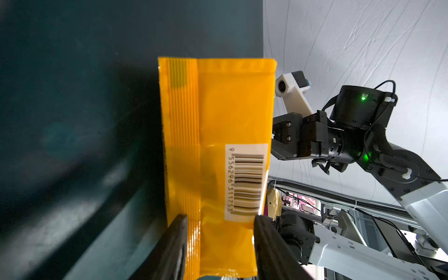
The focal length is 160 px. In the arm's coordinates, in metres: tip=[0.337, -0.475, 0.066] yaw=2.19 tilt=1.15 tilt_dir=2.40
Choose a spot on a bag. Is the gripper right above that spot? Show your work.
Bag: at (225, 109)
Going straight down, the gripper lands at: (222, 225)
Gap right in the picture ≈ 0.003 m
Gap up in the picture ≈ 0.065 m
Picture right, in the arm's axes = (cos(yaw), sin(yaw)) = (cos(2.19), sin(2.19)) = (-0.580, 0.814)
Picture up, in the arm's axes = (-sin(yaw), cos(yaw)) = (-0.814, -0.580)
Move = gap right × picture right + gap up × picture up = 0.003 × (-0.580, 0.814) + 0.065 × (-0.814, -0.580) = (-0.055, -0.035) m
New position = tip + move = (0.337, -0.475) + (-0.055, -0.035) = (0.282, -0.510) m
Distance to move = √((-0.055)² + (-0.035)²) = 0.065 m
Lined up (within 0.02 m)? 0.065 ≥ 0.02, so no
